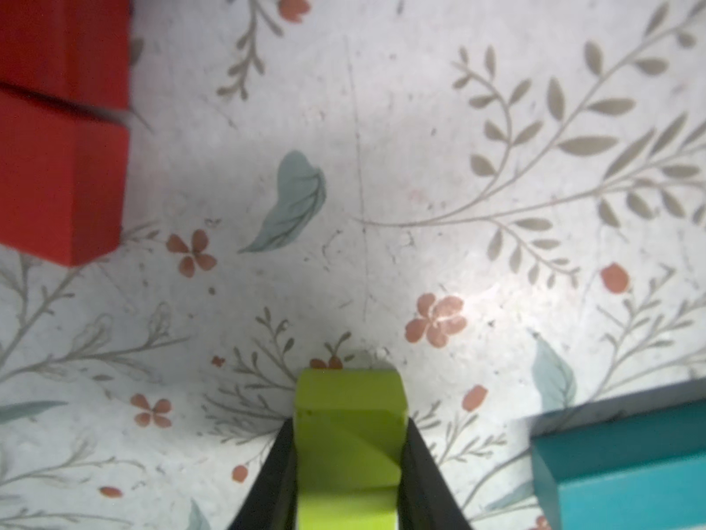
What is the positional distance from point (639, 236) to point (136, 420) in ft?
0.50

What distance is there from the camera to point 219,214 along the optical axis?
73mm

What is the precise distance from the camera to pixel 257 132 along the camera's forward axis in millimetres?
67

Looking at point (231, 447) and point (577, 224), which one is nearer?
point (577, 224)

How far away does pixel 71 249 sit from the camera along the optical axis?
0.200ft

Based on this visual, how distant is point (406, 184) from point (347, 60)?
28 mm

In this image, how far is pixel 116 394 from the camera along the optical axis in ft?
0.29

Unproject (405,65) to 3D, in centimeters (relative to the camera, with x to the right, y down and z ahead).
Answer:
(1.1, -4.0, 6.3)

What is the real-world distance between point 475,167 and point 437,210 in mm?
12

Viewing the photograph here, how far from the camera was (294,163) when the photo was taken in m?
0.07

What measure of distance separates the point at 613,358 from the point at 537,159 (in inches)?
2.42

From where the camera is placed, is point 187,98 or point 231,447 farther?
point 231,447

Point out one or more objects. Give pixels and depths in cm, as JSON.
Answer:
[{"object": "lime block", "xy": [349, 394], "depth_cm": 8.0}]

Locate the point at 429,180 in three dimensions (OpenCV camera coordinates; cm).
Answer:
(1.8, -1.9, 7.1)

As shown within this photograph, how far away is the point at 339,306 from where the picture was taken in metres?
0.08

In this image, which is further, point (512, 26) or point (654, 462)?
point (654, 462)

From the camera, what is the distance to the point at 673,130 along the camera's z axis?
69mm

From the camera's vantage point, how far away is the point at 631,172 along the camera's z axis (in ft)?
0.23
